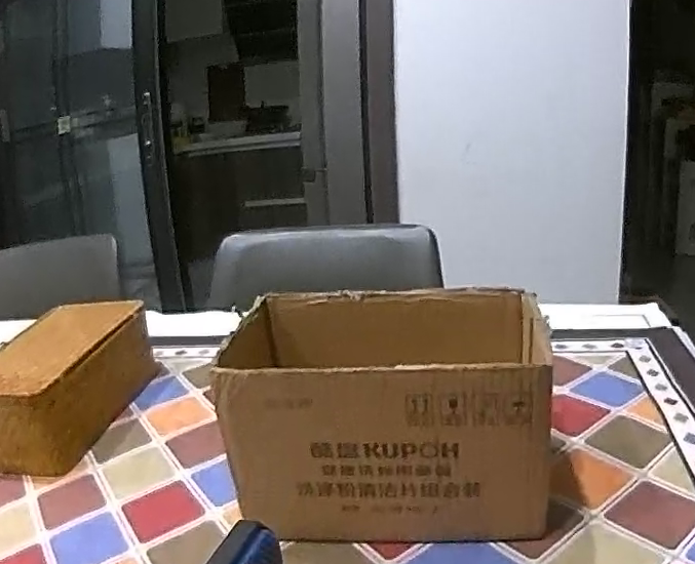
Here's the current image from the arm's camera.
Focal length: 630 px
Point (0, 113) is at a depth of 1.93 metres.
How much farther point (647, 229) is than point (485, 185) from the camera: 2.03 metres.
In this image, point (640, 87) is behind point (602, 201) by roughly 2.12 metres.
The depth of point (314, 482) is 0.43 metres.
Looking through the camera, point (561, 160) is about 1.52 metres away.
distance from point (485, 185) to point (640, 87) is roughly 2.75 metres
